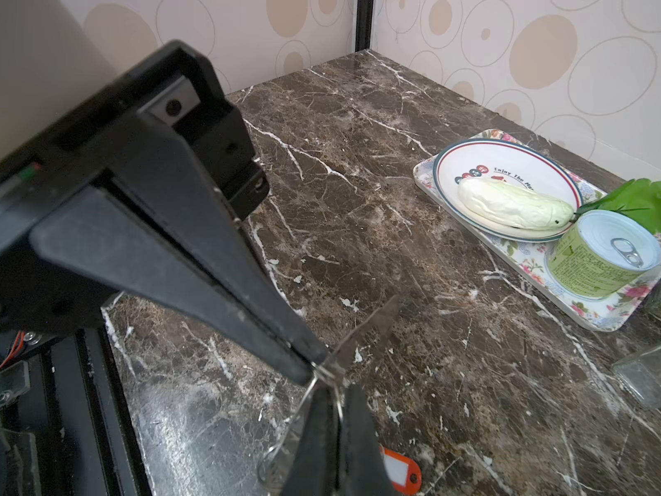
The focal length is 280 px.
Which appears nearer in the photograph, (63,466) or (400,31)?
(63,466)

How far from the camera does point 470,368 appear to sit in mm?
272

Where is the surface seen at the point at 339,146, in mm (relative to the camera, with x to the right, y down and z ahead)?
(16, -166, 481)

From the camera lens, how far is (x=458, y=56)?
0.590 meters

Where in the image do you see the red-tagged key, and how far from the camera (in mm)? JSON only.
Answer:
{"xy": [399, 468], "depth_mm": 226}

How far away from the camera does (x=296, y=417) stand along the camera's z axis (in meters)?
0.241

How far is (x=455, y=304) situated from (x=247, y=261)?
28.7 centimetres

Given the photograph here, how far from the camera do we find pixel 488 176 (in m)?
0.421

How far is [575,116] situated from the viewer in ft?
1.572

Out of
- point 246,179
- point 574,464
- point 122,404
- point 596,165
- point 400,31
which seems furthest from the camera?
point 400,31

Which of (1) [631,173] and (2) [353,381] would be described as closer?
(2) [353,381]

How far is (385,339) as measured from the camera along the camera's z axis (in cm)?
28.9

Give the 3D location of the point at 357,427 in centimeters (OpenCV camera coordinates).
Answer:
(0.7, 4.2, 7.0)

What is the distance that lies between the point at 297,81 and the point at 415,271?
0.501 meters

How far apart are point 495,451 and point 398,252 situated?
0.203m

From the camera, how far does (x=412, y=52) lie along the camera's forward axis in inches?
26.35

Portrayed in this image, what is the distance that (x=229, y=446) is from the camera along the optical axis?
0.240 meters

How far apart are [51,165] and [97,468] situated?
0.876 feet
